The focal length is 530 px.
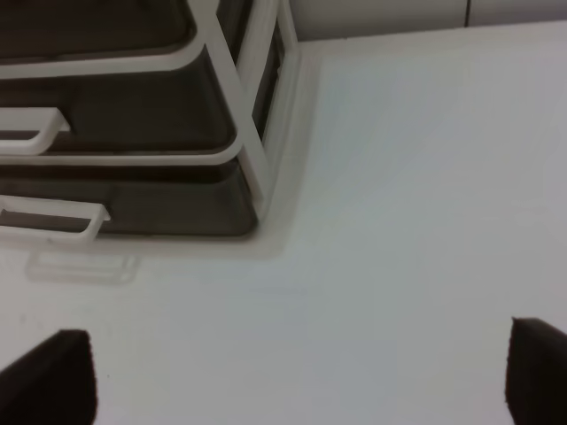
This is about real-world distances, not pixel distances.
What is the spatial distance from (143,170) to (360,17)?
321 mm

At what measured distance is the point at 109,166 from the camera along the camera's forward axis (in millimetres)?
402

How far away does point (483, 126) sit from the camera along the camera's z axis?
478mm

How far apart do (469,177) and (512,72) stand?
0.416 feet

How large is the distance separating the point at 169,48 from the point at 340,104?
0.255 meters

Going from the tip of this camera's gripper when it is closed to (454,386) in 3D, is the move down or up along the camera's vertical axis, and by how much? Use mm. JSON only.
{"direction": "down", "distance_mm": 86}

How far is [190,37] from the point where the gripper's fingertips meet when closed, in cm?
23.3

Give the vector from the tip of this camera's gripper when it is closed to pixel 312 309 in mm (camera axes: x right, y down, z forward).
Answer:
(19, 42, 297)

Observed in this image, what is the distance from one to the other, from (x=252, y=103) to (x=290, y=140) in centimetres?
11.7

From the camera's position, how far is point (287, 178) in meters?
0.489

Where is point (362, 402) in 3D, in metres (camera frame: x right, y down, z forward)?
(0.056, 0.130, 0.375)

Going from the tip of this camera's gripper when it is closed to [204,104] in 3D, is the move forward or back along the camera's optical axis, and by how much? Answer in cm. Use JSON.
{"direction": "forward", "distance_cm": 22.1}

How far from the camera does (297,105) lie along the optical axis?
21.08 inches

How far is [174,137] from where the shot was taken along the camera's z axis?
1.197 ft

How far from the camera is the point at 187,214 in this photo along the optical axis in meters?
0.439

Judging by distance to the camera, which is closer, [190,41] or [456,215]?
[190,41]

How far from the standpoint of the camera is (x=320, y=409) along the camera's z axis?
37.8 cm

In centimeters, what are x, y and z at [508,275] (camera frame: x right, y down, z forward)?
(16.9, 4.5, 40.2)

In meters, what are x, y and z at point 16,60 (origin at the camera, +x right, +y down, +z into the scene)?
(-0.157, -0.092, 0.319)

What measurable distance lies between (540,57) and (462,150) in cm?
13.2

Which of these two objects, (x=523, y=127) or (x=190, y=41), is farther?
(x=523, y=127)

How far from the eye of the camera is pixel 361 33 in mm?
596

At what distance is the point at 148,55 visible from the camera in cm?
30.2
